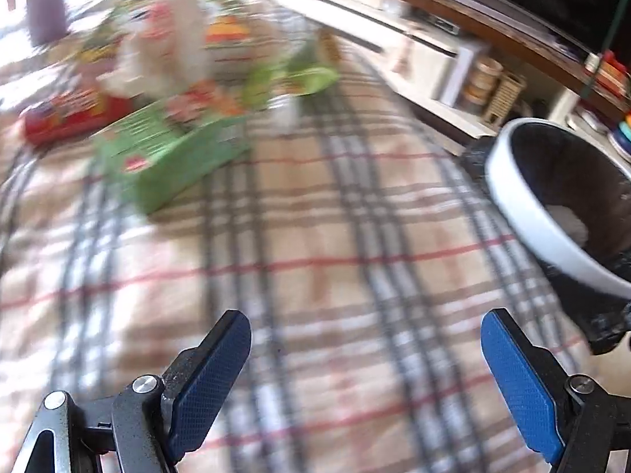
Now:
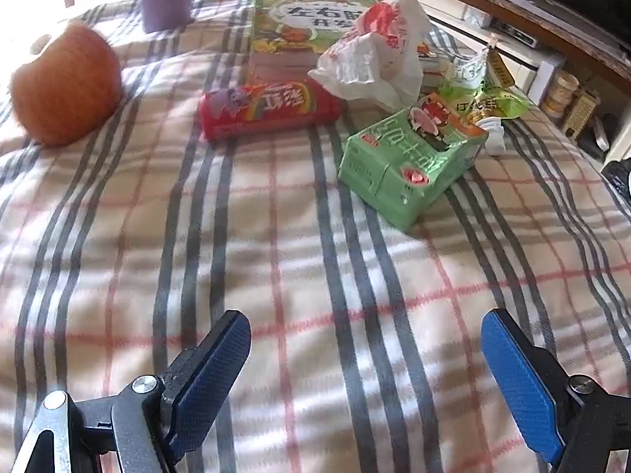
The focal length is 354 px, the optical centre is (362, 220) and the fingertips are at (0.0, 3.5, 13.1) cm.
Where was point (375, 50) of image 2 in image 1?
[141, 47]
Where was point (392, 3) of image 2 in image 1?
[163, 1]
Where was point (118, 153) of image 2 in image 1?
out of view
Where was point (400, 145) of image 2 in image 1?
[138, 136]
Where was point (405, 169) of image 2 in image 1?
[128, 158]
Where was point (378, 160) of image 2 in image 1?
[108, 153]
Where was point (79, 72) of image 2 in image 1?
out of view
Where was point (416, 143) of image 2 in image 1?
[158, 131]
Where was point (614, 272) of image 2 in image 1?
[418, 262]
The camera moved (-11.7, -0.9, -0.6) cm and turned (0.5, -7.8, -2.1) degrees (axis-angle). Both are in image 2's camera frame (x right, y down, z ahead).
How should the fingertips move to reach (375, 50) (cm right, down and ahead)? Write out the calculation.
Same point in image 1: (141, 47)
Lens distortion: too large to triangulate
Estimated depth ≈ 19.1 cm
Right of the camera ≈ 0.8 cm
Down from the camera ≈ -10.0 cm
From the fingertips = (right, down, depth) - fingertips = (0.8, -10.0, 19.1) - (0.0, 3.5, 13.1) = (0.8, -13.5, 6.0) cm
Between the fingers? no
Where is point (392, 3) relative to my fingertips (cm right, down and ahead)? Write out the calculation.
Same point in image 1: (163, 1)
Lens distortion: too large to triangulate
Estimated depth ≈ 19.0 cm
Right of the camera ≈ 1.9 cm
Down from the camera ≈ -13.5 cm
From the fingertips = (right, down, depth) - fingertips = (1.9, -13.5, 19.0) - (0.0, 3.5, 13.1) = (1.9, -17.0, 5.9) cm
Between the fingers? no
